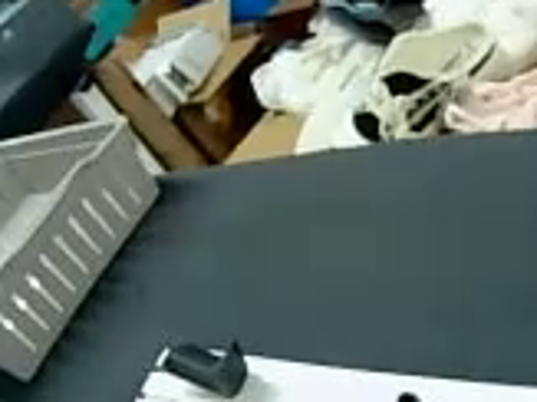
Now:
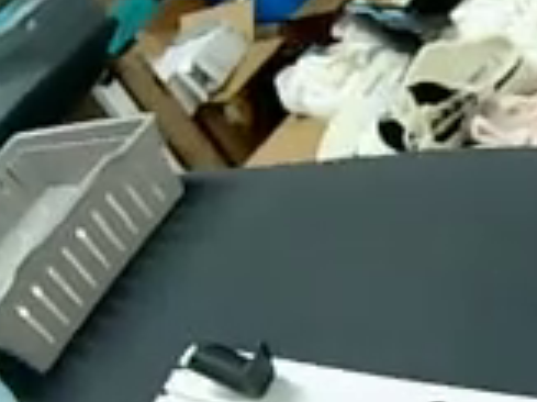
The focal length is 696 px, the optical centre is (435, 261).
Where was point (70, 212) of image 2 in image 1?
[47, 219]
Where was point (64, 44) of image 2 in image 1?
[40, 52]
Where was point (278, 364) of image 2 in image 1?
[250, 361]
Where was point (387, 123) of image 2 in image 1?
[362, 115]
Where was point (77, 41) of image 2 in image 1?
[53, 48]
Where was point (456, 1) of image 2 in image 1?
out of view
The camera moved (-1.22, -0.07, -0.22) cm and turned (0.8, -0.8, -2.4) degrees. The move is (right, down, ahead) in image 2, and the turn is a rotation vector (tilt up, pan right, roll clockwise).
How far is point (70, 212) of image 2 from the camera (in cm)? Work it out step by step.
Same point in image 1: (47, 219)
Lens distortion: too large to triangulate
Depth by eye ≈ 50.1 cm
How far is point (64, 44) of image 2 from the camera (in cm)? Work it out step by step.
Same point in image 1: (40, 52)
Lens distortion: too large to triangulate
Depth by eye ≈ 133.4 cm
